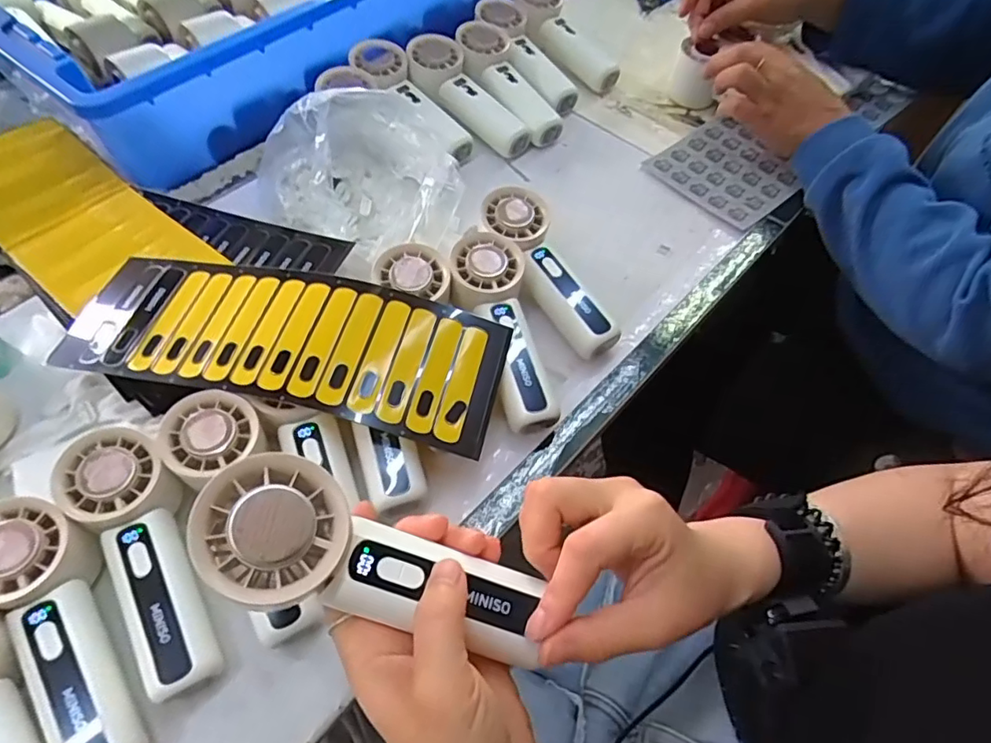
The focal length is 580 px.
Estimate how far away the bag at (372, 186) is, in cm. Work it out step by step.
Edge pixels: (257, 175), (460, 175)
Physical size ≈ 17.0 cm
Apparent size = 460 − 257 = 203 px
Depth = focal length × physical size / apparent size = 580 × 17.0 / 203 = 48.6 cm
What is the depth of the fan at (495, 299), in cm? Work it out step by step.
Edge pixels: (475, 228), (523, 432)
Physical size ≈ 15.5 cm
Apparent size = √((523 − 475)² + (432 − 228)²) = 210 px
Depth = focal length × physical size / apparent size = 580 × 15.5 / 210 = 42.8 cm
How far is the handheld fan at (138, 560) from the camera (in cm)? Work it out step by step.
Edge pixels: (91, 430), (209, 680)
Physical size ≈ 16.0 cm
Apparent size = √((209 − 91)² + (680 − 430)²) = 276 px
Depth = focal length × physical size / apparent size = 580 × 16.0 / 276 = 33.6 cm
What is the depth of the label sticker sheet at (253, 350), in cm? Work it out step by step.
Edge pixels: (91, 299), (496, 387)
Physical size ≈ 28.9 cm
Apparent size = √((496 − 91)² + (387 − 299)²) = 414 px
Depth = focal length × physical size / apparent size = 580 × 28.9 / 414 = 40.5 cm
